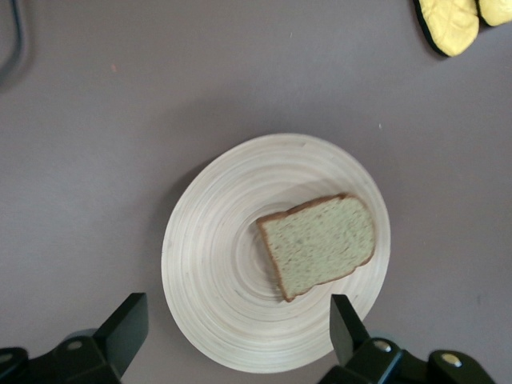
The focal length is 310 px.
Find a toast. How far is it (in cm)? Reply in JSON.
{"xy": [320, 244], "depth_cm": 39.9}
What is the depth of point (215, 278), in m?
0.384
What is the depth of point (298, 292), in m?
0.403
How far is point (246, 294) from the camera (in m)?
0.403
